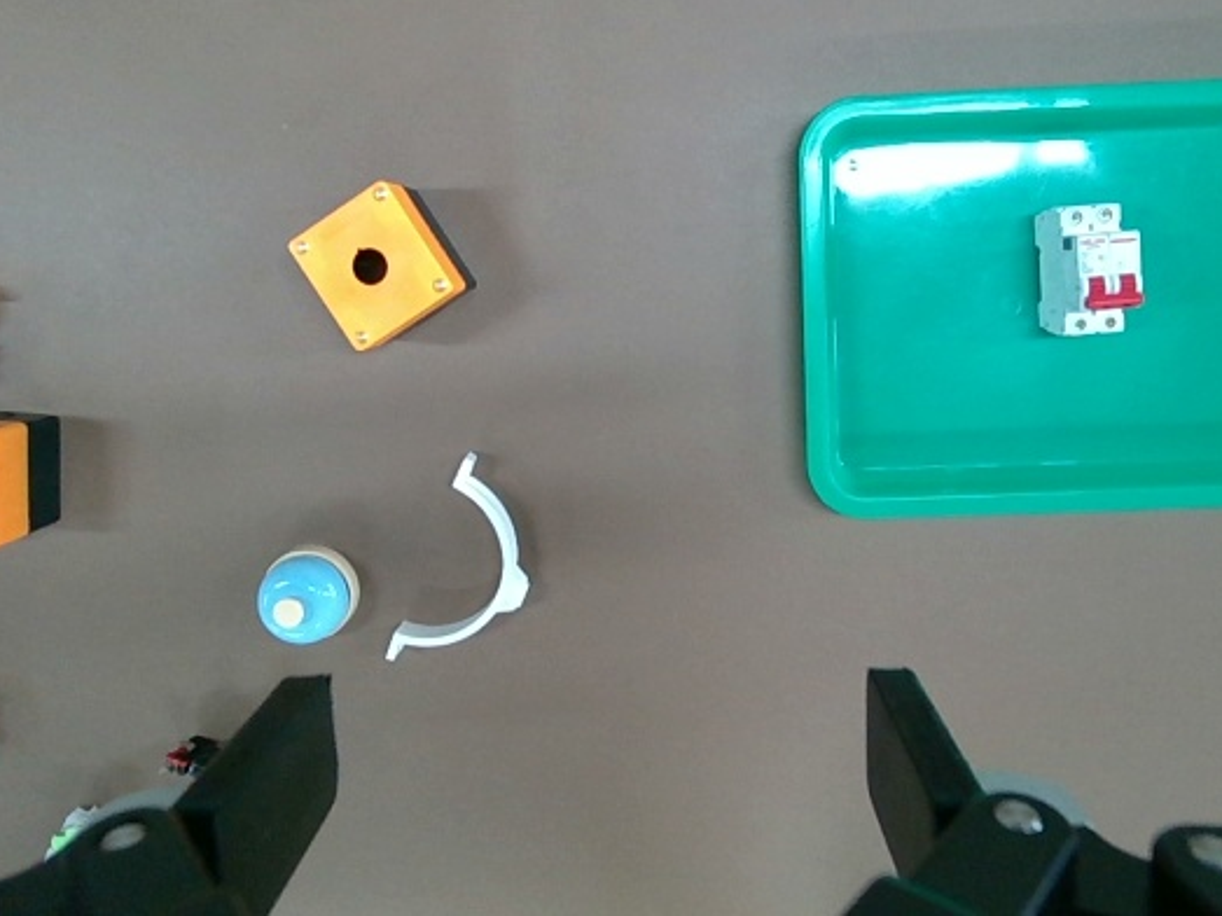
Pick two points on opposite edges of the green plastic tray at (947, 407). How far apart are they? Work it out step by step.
Physical size ≈ 26.1 cm
Edges: (1072, 86), (1087, 507)
Size in the image = √((1087 - 1072)² + (507 - 86)²) = 421 px
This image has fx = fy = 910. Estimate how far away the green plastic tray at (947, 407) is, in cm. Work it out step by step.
Depth = focal length · physical size / size in the image = 910 · 26.1 / 421 = 56.4 cm
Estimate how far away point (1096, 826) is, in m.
0.62
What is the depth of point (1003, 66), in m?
0.57
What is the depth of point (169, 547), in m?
0.63
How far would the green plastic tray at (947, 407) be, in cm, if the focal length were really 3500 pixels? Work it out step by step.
Depth = focal length · physical size / size in the image = 3500 · 26.1 / 421 = 217.0 cm
